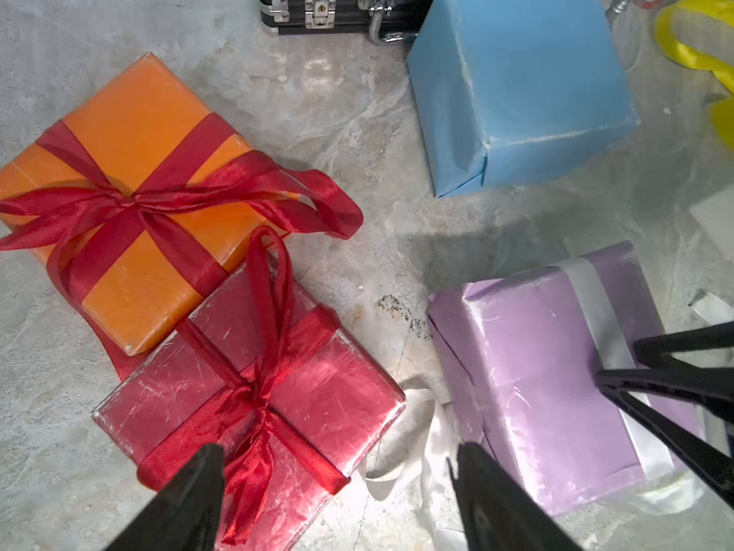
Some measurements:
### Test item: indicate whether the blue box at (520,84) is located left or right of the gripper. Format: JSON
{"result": "right"}

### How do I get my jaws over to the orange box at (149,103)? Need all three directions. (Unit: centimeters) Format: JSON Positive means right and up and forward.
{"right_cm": -12.2, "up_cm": 8.9, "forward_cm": 16.6}

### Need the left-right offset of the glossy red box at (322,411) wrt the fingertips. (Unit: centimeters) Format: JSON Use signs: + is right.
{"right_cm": -1.0}

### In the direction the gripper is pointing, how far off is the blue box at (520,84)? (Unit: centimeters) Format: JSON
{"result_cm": 20.2}

